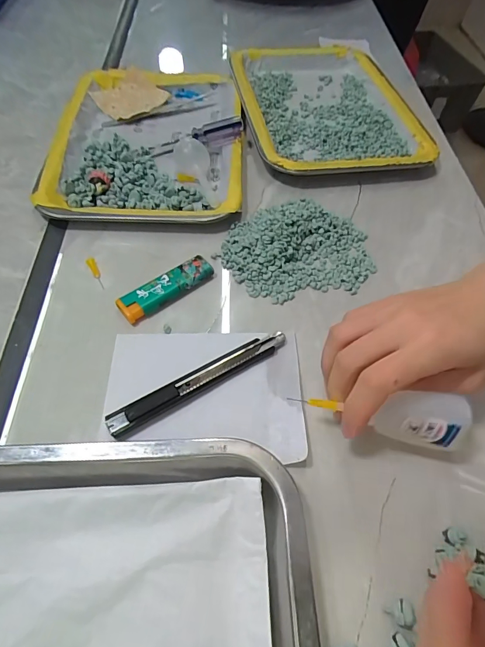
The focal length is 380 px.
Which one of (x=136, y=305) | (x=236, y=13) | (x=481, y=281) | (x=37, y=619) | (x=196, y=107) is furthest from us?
(x=236, y=13)

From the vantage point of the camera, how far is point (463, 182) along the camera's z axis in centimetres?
41.3

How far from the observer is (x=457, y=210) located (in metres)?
0.385

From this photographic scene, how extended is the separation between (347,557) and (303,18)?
0.859 m

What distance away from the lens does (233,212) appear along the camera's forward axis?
0.344m

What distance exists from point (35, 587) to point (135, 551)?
0.051 metres

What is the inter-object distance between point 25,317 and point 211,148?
254 millimetres

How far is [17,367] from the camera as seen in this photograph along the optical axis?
269 millimetres

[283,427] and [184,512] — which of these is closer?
[184,512]

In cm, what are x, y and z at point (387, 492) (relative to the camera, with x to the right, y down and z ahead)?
(8.9, 10.4, 23.3)

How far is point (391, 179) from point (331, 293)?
0.588 feet

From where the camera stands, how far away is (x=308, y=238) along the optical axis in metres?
0.336

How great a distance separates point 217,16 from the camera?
79.4cm

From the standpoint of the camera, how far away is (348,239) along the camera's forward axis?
348mm

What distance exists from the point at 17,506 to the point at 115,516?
55 millimetres

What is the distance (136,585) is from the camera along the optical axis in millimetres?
196

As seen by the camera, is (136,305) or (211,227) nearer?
(136,305)

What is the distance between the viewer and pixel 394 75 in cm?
57.7

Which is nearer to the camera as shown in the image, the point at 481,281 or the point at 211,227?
the point at 481,281

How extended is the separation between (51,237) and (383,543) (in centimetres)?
35.1

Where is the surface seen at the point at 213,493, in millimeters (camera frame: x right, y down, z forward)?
(-17, 98, 219)

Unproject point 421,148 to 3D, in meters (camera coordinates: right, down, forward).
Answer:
(0.194, -0.190, 0.411)

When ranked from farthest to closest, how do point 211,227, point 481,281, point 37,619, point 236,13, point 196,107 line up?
1. point 236,13
2. point 196,107
3. point 211,227
4. point 481,281
5. point 37,619
